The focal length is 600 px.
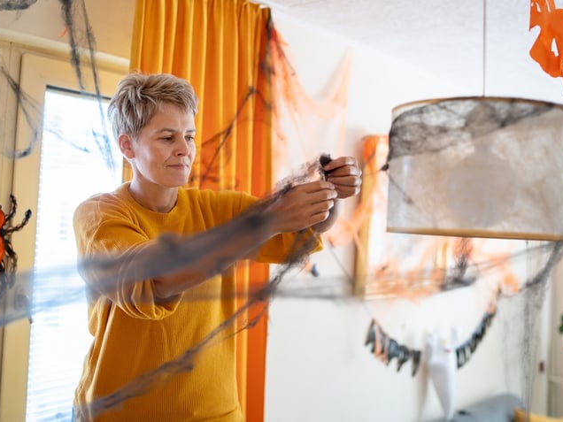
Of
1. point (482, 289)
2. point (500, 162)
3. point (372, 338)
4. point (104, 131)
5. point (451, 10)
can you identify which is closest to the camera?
point (500, 162)

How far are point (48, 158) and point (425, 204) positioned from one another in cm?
123

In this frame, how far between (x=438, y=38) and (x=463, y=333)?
1929 mm

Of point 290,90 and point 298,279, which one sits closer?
point 298,279

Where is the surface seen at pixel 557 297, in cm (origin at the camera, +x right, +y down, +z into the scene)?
(228, 72, 481)

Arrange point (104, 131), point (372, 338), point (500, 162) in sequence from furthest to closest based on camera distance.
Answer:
point (372, 338)
point (104, 131)
point (500, 162)

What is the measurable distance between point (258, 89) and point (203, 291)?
132 centimetres

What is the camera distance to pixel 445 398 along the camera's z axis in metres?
3.46

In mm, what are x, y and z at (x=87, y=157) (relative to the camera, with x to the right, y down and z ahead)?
(-612, -171, 1916)

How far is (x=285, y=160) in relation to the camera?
2.50 meters

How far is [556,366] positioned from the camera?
15.5 ft

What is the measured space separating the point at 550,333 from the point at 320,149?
124 inches

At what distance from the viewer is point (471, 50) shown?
292 cm

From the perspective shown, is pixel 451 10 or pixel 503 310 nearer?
pixel 451 10

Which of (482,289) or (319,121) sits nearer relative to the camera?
(319,121)

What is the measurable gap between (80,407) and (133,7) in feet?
4.23

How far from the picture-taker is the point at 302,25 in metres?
2.61

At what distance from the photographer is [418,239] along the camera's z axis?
328cm

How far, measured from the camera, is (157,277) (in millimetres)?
851

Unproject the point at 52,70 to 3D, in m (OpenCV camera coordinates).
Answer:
(-0.70, -0.43, 1.86)

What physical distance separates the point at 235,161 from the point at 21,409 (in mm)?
1063

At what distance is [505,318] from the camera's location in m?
3.95

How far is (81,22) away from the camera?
1845 millimetres
